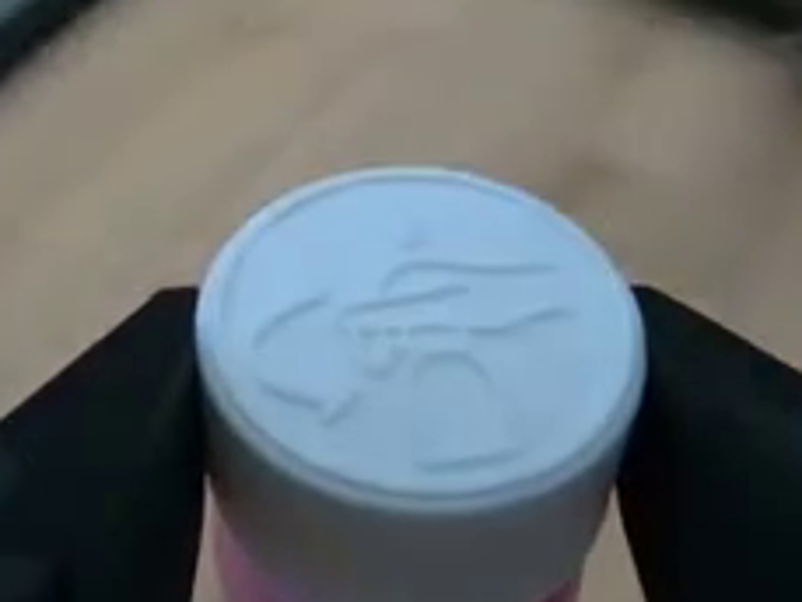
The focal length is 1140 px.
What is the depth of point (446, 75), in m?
0.55
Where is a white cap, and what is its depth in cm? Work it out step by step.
Pixel: (422, 323)
Edge pixels: (211, 400), (639, 400)
Size in pixels = 639 - 211 = 428 px
Real size ≈ 3.4 cm
Distance from the camera = focal length × real size / size in pixels = 1140 × 3.4 / 428 = 9.1 cm
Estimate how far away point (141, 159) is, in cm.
51.3
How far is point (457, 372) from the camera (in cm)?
9.0
